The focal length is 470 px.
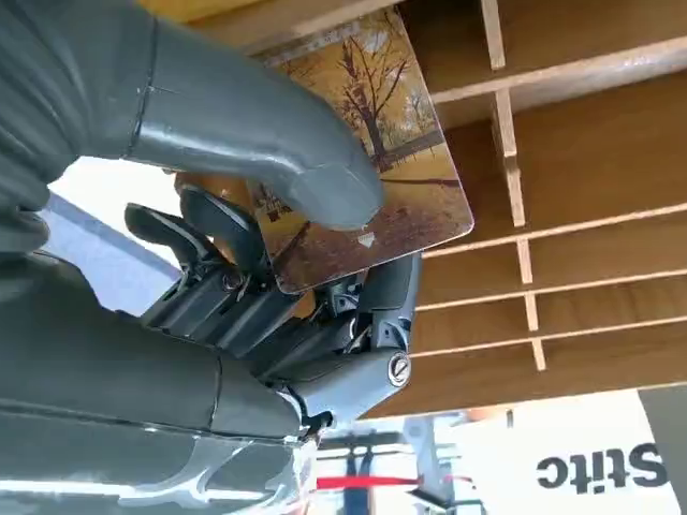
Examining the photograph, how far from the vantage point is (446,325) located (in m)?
0.219

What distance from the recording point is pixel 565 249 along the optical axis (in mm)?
176

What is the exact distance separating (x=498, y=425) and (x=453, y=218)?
933mm

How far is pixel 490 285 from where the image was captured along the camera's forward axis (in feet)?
0.590

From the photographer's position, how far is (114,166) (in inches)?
8.95

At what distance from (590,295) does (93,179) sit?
242 millimetres

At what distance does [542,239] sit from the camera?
7.08 inches

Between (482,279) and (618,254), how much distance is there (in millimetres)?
51

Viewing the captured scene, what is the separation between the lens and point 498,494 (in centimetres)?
90.9

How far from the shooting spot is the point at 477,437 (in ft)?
3.111

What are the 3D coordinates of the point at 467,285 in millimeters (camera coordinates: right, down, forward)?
(50, 11, 183)

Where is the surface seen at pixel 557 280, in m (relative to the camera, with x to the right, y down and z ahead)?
(0.082, 0.009, 0.173)

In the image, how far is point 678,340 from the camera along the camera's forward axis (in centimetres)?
21.1

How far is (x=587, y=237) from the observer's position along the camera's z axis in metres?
0.175

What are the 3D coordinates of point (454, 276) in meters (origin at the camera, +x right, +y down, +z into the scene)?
(0.045, 0.008, 0.186)
